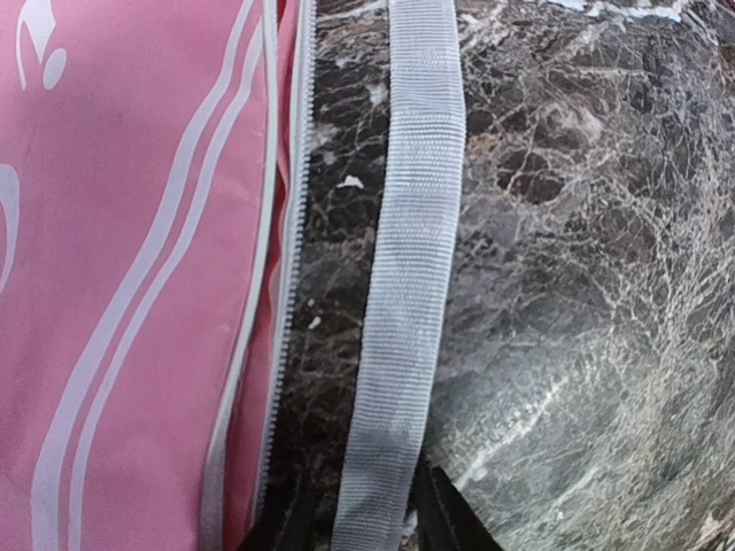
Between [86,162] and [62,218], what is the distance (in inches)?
0.61

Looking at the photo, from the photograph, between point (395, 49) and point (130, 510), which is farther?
point (395, 49)

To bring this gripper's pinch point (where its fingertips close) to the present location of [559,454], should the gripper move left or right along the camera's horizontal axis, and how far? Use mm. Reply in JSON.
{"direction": "right", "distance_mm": 56}

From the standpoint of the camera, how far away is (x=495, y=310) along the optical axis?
9.6 cm

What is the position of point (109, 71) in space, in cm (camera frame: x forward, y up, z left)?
(7.7, 5.2, 6.3)

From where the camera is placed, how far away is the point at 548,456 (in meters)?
0.096

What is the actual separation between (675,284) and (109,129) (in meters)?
0.168

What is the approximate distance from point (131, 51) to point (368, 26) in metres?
0.064

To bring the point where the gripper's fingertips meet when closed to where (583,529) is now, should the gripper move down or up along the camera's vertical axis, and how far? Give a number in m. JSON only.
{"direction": "down", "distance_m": 0.030}

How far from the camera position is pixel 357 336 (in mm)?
95

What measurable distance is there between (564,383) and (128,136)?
130 millimetres

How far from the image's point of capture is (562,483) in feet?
0.316

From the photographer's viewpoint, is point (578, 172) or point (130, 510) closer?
point (130, 510)

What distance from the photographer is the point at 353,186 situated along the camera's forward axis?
95 mm

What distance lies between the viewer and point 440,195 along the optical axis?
0.094 metres

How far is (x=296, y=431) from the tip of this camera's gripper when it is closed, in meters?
0.023

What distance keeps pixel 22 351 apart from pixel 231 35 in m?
0.097

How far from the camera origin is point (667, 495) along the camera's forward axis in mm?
97

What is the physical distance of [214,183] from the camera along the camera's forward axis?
3.17 inches

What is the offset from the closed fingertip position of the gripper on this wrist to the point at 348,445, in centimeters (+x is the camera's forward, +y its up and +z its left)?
(0.3, 1.1, 0.5)

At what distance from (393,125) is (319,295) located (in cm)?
4.7

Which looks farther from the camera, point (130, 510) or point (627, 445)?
point (627, 445)

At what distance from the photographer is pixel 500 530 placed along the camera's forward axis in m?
0.096

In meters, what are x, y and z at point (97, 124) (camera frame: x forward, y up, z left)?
(0.078, 0.038, 0.065)

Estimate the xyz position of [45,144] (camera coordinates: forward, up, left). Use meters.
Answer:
(0.078, 0.035, 0.083)
